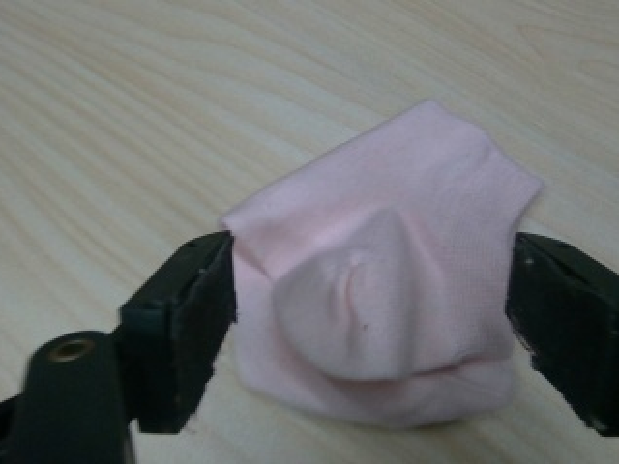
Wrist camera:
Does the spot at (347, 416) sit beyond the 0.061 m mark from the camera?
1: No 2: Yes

2: Yes

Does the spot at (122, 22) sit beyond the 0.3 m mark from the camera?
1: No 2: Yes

1: No

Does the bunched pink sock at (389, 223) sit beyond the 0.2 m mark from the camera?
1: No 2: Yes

1: No

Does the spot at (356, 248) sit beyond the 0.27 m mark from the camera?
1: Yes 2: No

2: No

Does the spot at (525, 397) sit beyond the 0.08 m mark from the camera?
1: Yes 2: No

1: Yes

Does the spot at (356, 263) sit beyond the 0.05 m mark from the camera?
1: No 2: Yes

2: Yes

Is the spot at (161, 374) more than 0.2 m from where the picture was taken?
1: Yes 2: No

2: No

